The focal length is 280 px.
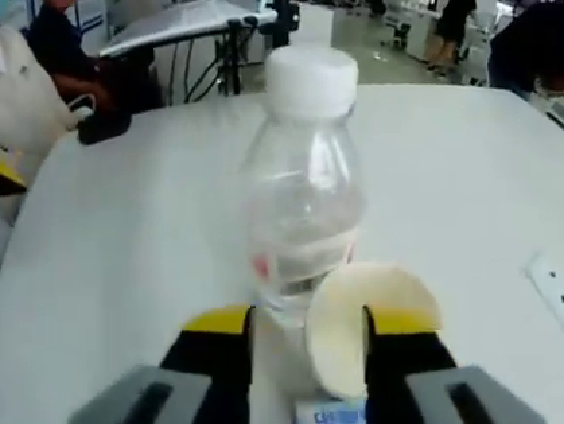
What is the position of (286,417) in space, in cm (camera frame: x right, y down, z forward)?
(-0.1, 13.8, 15.1)

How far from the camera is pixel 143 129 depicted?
1.296 feet

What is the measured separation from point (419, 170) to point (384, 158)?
0.05 metres

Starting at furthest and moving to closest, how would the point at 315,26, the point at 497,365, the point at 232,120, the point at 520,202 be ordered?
the point at 315,26 → the point at 232,120 → the point at 520,202 → the point at 497,365

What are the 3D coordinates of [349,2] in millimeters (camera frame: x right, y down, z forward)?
(1204, -3939, 4125)

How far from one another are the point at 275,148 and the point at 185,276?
0.17 meters

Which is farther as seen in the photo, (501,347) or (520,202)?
(520,202)

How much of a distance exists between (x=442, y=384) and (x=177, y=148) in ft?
1.23

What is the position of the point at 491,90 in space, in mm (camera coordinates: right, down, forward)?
(600, -336, 588)

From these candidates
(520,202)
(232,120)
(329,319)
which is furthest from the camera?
(232,120)

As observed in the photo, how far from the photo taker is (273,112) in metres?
0.10

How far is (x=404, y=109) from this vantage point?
0.44m

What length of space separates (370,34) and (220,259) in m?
5.21

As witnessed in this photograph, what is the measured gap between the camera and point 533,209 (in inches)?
10.67

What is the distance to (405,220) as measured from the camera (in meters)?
0.27

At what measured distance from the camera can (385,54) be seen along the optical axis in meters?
3.29

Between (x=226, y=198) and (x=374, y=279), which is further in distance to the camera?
(x=226, y=198)

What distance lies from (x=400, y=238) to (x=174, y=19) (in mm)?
491

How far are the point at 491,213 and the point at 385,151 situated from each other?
164 millimetres

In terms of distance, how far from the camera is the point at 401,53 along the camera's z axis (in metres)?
3.42

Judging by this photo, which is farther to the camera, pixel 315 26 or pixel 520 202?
pixel 315 26

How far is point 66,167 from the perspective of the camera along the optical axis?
13.11 inches

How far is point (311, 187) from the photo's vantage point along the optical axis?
0.343 ft
